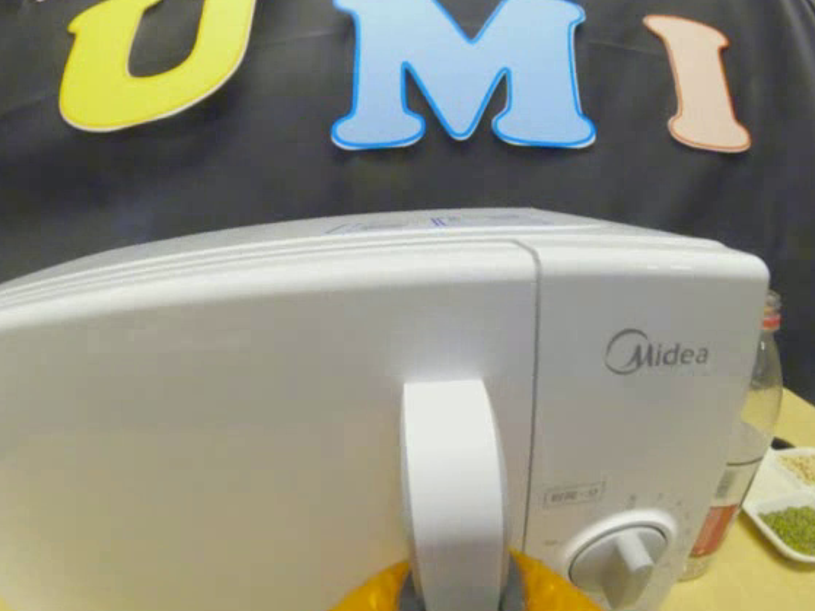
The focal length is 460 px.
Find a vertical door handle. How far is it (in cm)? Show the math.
Pixel: (452, 511)
Edges: (411, 540), (506, 535)
Span in pixels = sqrt((506 - 411)^2 + (540 - 535)^2) = 95 px
True span: about 2.1 cm
Depth = focal length * true span / span in pixels = 460 * 2.1 / 95 = 10.2 cm
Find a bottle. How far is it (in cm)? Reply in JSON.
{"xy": [745, 438], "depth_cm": 21.7}
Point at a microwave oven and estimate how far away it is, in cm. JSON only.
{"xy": [286, 423], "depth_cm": 11.4}
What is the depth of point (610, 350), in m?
0.115
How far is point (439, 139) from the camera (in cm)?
57.3
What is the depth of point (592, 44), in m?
0.542
